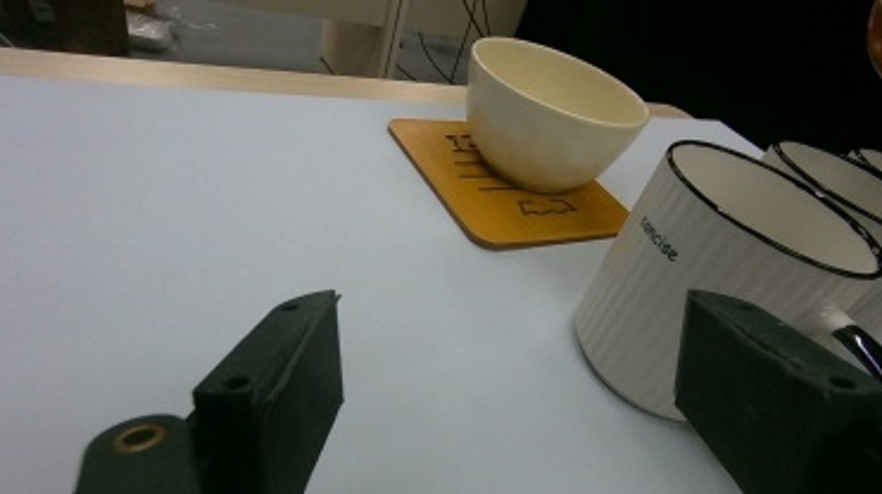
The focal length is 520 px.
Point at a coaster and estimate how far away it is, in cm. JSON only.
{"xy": [507, 219], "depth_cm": 30.4}
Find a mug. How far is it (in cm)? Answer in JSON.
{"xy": [733, 231], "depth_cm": 17.0}
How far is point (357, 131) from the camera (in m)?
0.339
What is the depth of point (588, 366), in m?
0.238
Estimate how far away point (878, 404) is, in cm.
6.5
